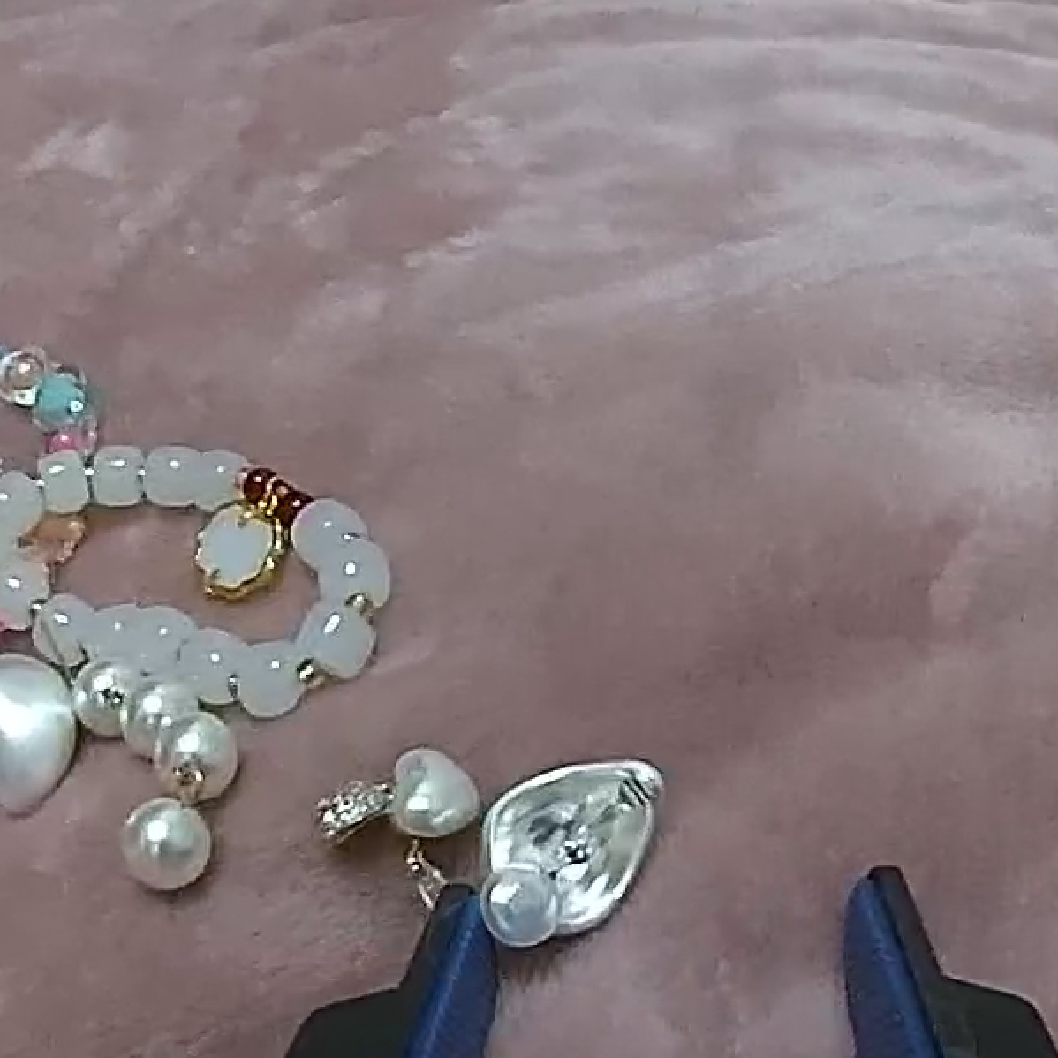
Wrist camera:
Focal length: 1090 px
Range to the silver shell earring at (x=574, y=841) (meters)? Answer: 0.123 meters
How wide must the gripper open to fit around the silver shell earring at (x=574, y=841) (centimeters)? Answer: 2.0 centimeters
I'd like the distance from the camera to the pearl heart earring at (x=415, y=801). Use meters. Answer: 0.125 meters
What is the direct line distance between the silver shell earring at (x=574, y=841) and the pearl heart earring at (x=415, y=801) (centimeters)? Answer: 2.0 centimeters
